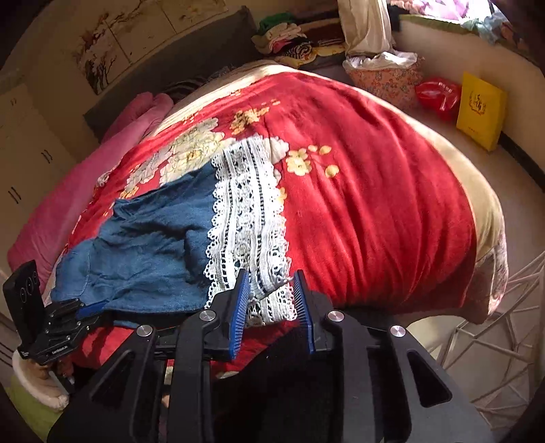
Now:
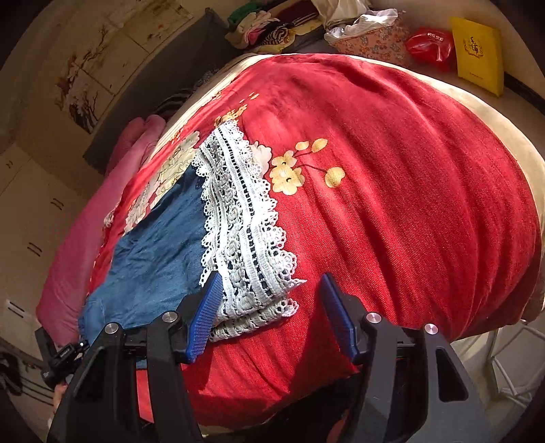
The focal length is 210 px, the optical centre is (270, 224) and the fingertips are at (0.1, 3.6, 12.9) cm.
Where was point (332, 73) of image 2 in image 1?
[344, 101]
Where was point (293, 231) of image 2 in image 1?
[298, 197]
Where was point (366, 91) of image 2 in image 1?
[365, 121]
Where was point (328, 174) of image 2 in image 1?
[328, 169]
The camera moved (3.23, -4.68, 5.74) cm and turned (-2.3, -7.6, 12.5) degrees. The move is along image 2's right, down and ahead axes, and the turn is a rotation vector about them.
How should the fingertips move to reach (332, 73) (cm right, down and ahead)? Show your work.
In image 1: (344, 101)
Lens distortion: too large to triangulate
Depth by eye: about 20.1 cm
Right of the camera: about 7.7 cm
Down from the camera: about -18.7 cm
Offset = (right, down, depth) - fingertips = (7.7, -18.7, 20.1) - (0.1, 3.6, 12.9) = (7.6, -22.3, 7.2) cm
Between the fingers? no
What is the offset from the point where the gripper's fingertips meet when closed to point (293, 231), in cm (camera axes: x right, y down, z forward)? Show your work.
In image 1: (298, 197)
Lens distortion: small
Corrected for the turn = (298, 197) rotated by (2.3, 7.6, -12.5) degrees = (319, 179)
Shift in y = 179 - 231 = -52 px
Pixels from centre = 179 - 224 = -45 px
Depth = (focal length * move down - pixels from centre * move ahead) / shift = (210 * (-4.68) - (-45) * 5.74) / (-52) = (-982.8 - (-258.3)) / (-52) = -724.5 / (-52) = 13.9 cm
Right of the camera = (x - centre x) * depth / focal length = (293 - 270) * 13.9 / 210 = 1.5 cm
Down from the camera = (y - centre y) * depth / focal length = (231 - 224) * 13.9 / 210 = 0.5 cm
Offset = (right, down, depth) - fingertips = (1.5, 0.5, 13.9) - (0.1, 3.6, 12.9) = (1.4, -3.1, 1.0) cm
Between the fingers? no
